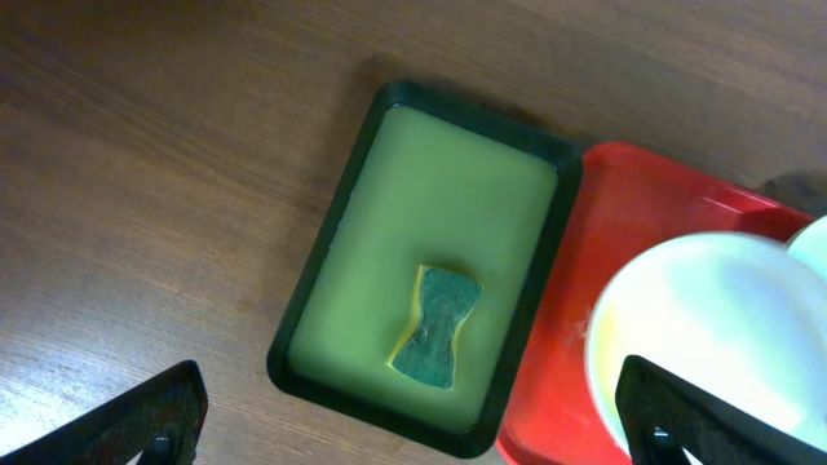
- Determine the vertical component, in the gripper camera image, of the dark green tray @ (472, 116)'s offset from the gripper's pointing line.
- 0.1 centimetres up
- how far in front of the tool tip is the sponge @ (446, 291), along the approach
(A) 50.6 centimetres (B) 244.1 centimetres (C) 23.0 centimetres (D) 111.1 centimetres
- C
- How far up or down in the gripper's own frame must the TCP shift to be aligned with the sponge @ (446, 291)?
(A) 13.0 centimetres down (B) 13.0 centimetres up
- A
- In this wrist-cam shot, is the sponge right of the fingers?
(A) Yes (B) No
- A
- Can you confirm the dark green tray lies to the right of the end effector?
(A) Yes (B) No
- A
